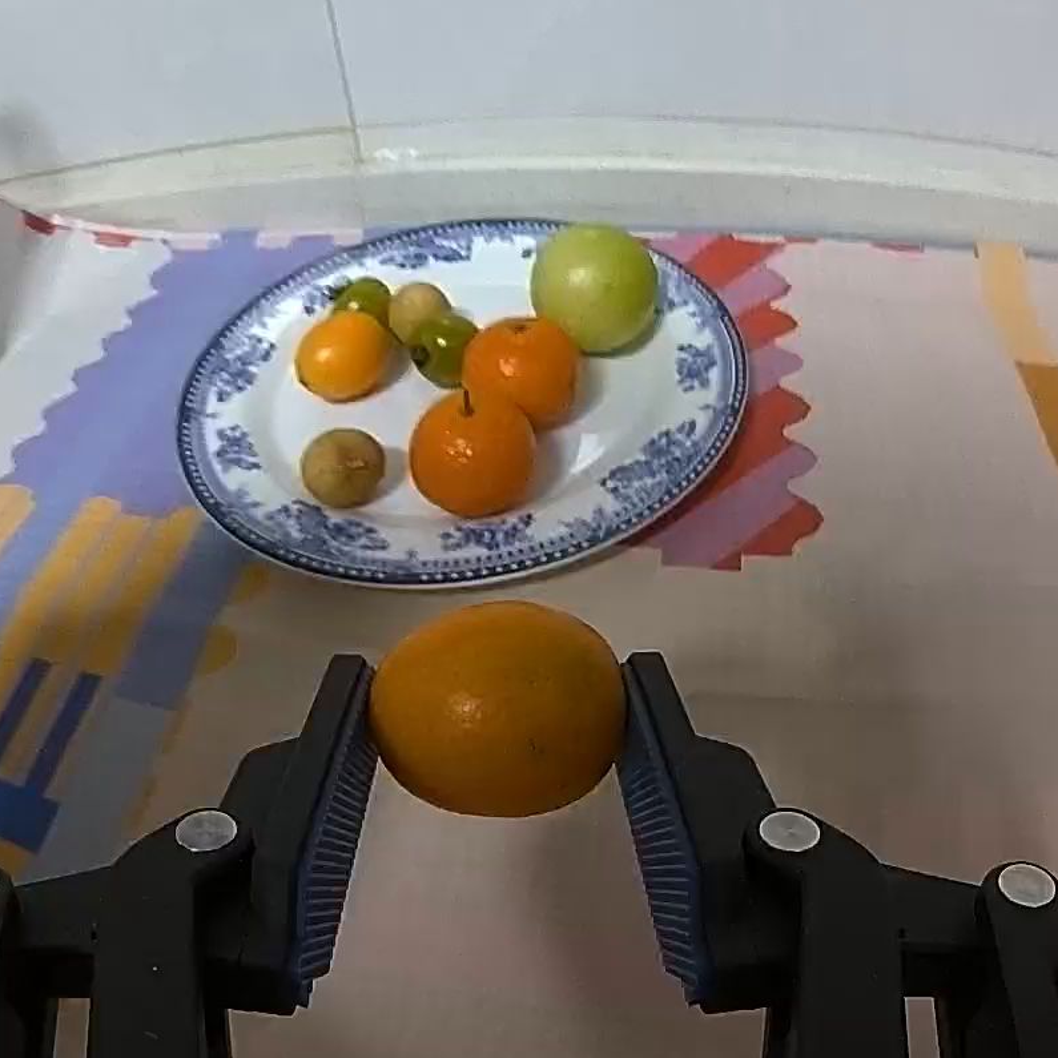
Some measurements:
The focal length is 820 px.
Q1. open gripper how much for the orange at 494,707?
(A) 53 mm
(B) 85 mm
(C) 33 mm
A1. (C)

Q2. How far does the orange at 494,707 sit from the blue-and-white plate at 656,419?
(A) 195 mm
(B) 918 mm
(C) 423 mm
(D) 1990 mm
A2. (A)

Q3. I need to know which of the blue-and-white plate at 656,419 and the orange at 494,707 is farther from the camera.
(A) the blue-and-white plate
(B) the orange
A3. (A)

